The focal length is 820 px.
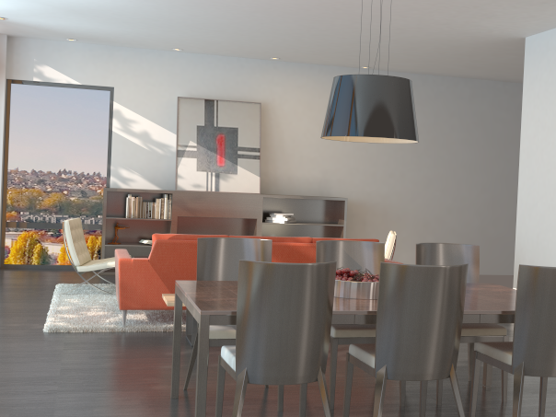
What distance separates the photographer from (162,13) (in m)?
9.12

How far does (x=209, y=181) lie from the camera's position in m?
11.6

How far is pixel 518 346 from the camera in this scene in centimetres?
418

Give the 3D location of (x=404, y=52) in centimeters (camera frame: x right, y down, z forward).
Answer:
(168, -207, 1070)

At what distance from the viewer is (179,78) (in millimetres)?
11851

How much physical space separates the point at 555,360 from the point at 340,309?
1.17 metres

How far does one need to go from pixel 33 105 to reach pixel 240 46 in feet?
9.80

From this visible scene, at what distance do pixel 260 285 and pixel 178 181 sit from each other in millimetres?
7927

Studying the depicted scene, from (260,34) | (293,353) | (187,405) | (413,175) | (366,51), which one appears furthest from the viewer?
(413,175)

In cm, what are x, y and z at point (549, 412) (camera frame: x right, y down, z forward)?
(166, 125, 490)

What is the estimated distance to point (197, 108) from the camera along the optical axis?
11764 millimetres

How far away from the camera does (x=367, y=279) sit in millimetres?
4588

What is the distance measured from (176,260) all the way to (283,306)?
3450mm

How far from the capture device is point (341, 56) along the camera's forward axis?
449 inches

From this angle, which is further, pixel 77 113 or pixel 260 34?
pixel 77 113

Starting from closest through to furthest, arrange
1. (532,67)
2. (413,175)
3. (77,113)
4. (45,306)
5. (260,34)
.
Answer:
(45,306), (532,67), (260,34), (77,113), (413,175)

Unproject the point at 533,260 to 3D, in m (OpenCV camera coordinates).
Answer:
(2.84, 0.57, 8.91)

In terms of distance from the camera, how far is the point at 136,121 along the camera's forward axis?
1174 centimetres

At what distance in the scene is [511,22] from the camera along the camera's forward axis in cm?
848

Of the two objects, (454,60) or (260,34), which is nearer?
(260,34)

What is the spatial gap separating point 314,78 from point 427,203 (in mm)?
2662

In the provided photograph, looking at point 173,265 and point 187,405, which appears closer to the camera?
point 187,405

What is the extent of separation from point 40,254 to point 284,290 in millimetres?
8518
